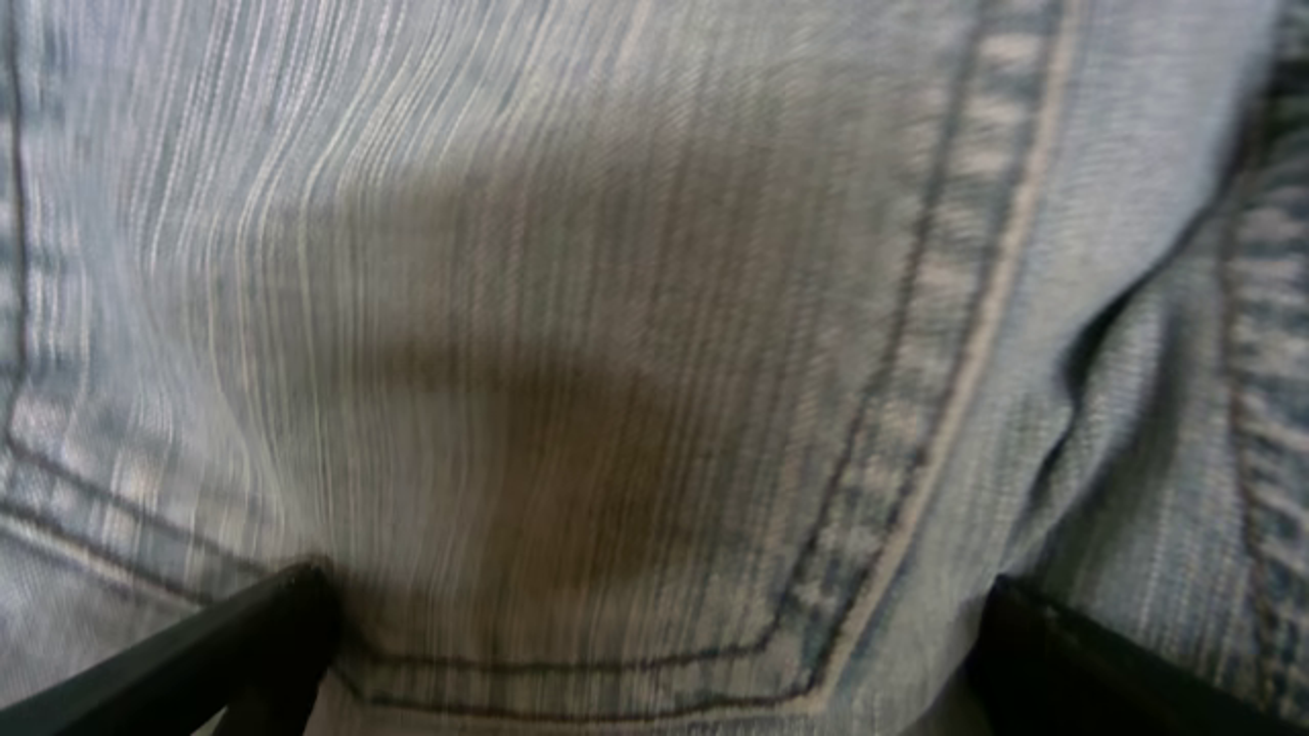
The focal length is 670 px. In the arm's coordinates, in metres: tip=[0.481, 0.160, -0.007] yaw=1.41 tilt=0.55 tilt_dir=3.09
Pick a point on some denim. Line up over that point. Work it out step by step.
Denim: at (665, 319)
Spot straight below the gripper: (650, 605)
Gap right in the picture ≈ 0.002 m
Gap up in the picture ≈ 0.041 m
Picture right, in the arm's axes = (cos(yaw), sin(yaw)) = (cos(1.41), sin(1.41)) = (0.160, 0.987)
Picture up, in the arm's axes = (-sin(yaw), cos(yaw)) = (-0.987, 0.160)
Move = gap right × picture right + gap up × picture up = 0.002 × (0.160, 0.987) + 0.041 × (-0.987, 0.160) = (-0.040, 0.009) m
Goal = tip + move = (0.481, 0.160) + (-0.040, 0.009) = (0.441, 0.169) m
Length of the move = √((-0.040)² + 0.009²) = 0.041 m
Already lined up (within 0.02 m)? 0.041 ≥ 0.02, so no
